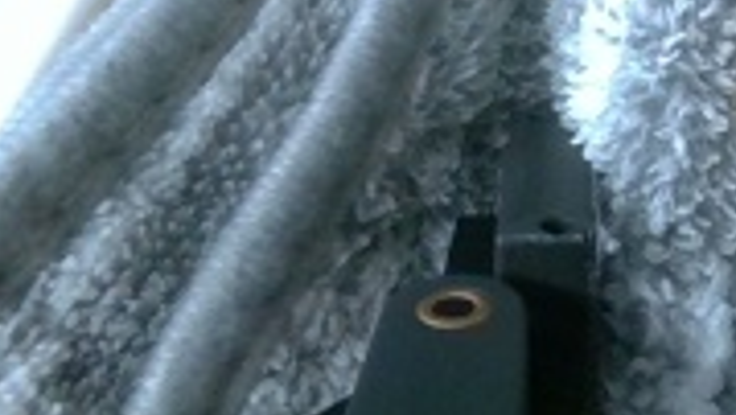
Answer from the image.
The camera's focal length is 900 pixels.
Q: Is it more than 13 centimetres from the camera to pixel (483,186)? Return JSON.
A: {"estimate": false}
